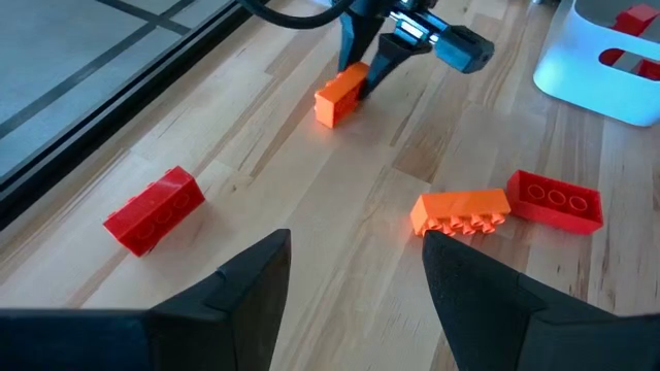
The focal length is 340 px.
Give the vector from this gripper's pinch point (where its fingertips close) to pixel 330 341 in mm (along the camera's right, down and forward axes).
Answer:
(-11, 77, 101)

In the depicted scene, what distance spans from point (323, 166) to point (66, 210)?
20.2 cm

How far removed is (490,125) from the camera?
0.327 meters

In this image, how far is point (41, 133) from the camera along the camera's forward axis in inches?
52.60

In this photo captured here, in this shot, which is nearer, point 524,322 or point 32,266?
point 524,322

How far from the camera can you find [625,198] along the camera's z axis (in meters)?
0.287

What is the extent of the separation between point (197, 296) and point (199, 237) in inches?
7.88

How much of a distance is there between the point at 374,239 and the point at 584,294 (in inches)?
6.12

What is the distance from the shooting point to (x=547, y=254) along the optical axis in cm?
25.5

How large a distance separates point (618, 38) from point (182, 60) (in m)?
0.402

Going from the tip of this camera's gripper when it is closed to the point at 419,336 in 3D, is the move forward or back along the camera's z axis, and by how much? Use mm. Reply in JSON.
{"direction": "forward", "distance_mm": 105}

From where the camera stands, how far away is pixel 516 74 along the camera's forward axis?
1.214ft

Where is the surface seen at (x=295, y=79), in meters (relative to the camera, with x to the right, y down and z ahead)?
(-0.039, -0.114, 0.348)

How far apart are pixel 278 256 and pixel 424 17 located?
0.827 ft

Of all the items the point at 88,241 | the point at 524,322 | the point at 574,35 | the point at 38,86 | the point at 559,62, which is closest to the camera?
the point at 524,322

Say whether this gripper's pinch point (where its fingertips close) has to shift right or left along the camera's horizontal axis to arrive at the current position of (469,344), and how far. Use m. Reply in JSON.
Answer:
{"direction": "right", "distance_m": 0.022}

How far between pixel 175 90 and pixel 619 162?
1.412 feet

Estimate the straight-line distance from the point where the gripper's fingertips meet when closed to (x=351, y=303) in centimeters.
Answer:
13.0

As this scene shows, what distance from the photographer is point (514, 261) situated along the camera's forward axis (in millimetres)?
251

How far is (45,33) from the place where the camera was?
5.538ft

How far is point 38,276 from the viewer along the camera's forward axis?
224 mm

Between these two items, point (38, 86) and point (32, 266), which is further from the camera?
point (38, 86)

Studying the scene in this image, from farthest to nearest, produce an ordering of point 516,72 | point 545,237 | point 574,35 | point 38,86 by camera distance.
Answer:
point 38,86, point 516,72, point 574,35, point 545,237

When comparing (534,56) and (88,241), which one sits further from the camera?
(534,56)

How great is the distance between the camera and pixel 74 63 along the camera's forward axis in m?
1.575

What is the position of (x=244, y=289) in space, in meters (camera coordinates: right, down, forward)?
(-0.018, 0.020, 0.067)

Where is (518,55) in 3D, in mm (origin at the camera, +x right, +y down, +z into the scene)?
(218, -157, 389)
